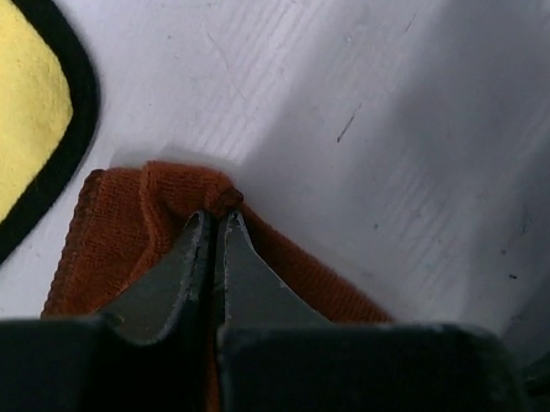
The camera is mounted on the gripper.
Prompt: the rust-brown soft cloth towel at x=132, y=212 less than 0.048 m from the end effector fingertips
Response: Yes.

